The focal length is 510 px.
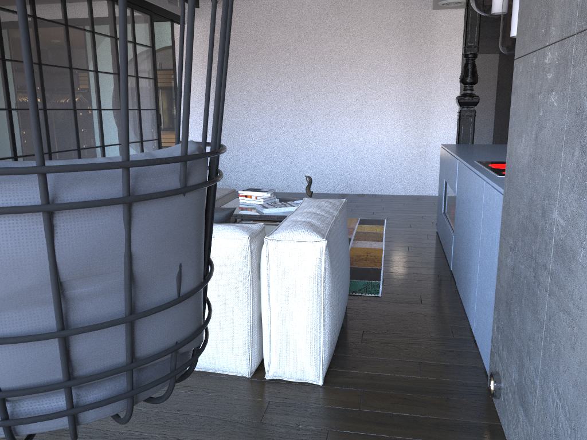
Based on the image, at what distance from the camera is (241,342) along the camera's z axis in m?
2.23

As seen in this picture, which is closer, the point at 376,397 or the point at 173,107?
the point at 376,397

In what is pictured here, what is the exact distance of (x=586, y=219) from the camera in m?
1.14

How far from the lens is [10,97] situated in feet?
13.0

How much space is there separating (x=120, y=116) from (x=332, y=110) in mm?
2867

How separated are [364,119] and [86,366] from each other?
21.2ft

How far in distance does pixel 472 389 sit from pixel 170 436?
125 centimetres

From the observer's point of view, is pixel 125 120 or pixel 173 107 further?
pixel 173 107

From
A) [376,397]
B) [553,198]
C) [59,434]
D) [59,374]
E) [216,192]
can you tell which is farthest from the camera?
[216,192]

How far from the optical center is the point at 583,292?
1.14 meters

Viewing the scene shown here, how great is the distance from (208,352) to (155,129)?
474 centimetres

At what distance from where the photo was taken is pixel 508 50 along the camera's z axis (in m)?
2.77

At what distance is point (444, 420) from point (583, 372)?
36.4 inches

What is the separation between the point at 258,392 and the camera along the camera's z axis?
2150mm

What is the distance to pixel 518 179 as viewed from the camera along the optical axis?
5.82 ft

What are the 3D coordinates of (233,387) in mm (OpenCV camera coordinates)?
(-258, 708, 2188)

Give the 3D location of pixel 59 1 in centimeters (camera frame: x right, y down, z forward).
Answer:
(-209, -198, 453)

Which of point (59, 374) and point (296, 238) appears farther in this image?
point (296, 238)

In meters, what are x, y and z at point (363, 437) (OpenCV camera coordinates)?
(0.25, 0.78, 1.85)

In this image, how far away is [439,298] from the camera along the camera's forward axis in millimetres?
3206

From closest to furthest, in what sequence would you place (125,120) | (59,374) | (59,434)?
(125,120) < (59,374) < (59,434)

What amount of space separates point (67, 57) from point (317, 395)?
13.3 feet

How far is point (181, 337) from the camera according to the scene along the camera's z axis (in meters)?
1.01
